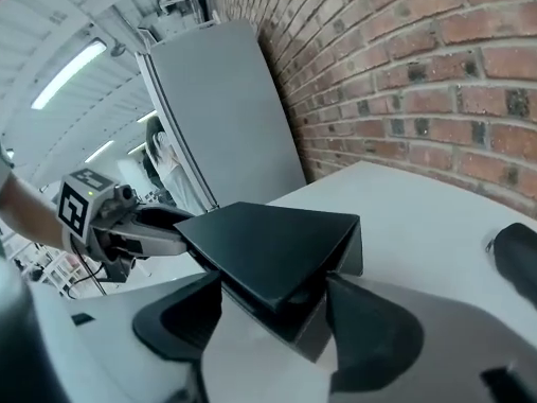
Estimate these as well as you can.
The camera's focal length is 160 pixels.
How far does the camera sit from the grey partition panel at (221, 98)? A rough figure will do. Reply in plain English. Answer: The grey partition panel at (221, 98) sits 0.64 m from the camera.
